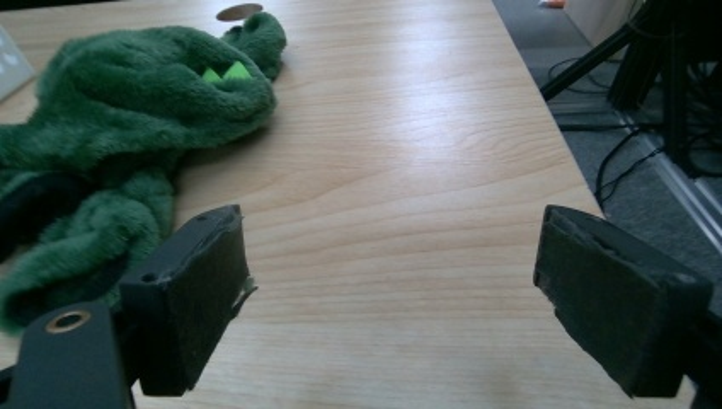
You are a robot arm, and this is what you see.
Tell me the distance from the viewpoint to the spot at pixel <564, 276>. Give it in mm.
Roughly 84 mm from the viewpoint.
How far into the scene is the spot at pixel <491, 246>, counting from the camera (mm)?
Looks like 156 mm.
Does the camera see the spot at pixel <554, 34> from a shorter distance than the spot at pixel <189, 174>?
no
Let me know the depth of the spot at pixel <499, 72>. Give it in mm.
Roughly 250 mm.
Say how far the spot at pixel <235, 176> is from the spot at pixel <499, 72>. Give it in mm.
Around 185 mm.
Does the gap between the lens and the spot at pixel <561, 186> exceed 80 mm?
yes
